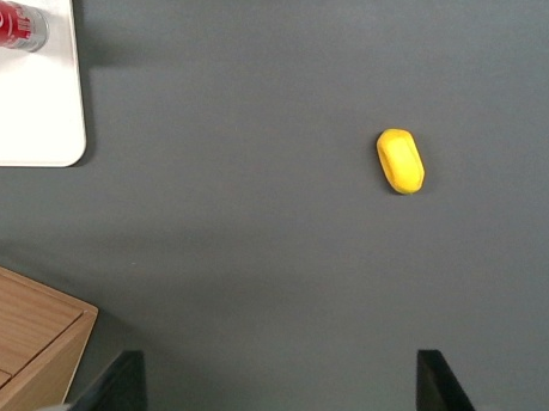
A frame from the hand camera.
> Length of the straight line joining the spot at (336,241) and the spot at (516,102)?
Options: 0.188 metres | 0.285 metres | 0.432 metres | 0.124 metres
0.285 metres
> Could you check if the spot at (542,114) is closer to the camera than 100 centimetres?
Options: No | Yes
Yes
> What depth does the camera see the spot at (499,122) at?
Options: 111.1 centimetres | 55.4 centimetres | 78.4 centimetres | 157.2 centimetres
55.4 centimetres
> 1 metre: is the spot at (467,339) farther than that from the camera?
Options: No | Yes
No
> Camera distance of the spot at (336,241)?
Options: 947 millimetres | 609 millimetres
609 millimetres
